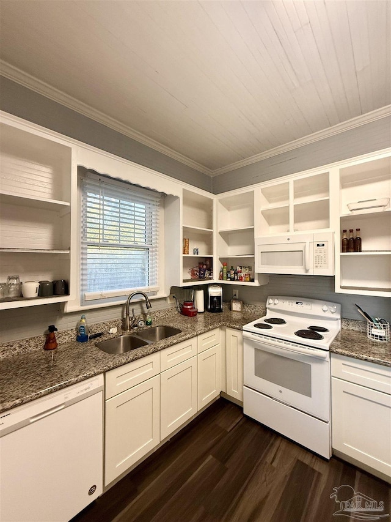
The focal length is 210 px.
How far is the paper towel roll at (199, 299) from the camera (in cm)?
266.8
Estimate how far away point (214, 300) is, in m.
2.729
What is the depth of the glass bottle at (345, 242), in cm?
200.0
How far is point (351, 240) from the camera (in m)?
1.947
